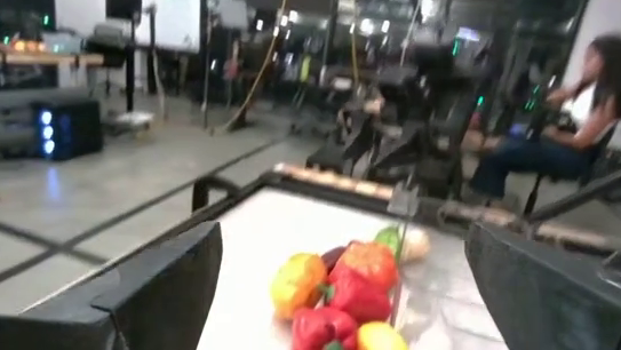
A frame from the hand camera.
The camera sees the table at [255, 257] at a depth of 0.553 m.
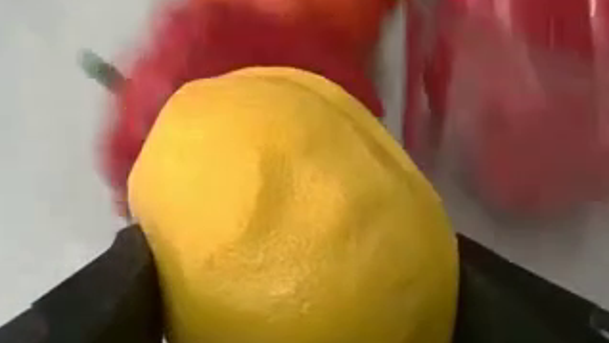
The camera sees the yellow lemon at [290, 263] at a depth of 0.080 m.
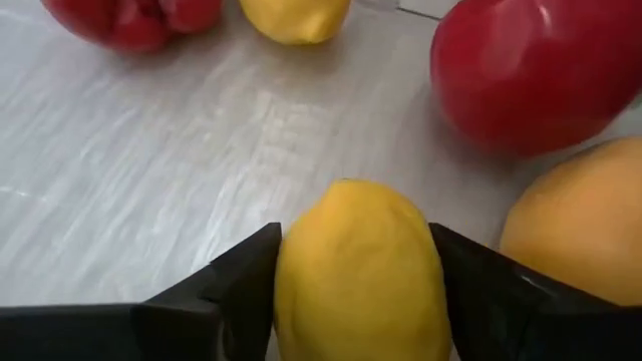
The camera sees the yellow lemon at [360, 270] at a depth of 0.076 m.
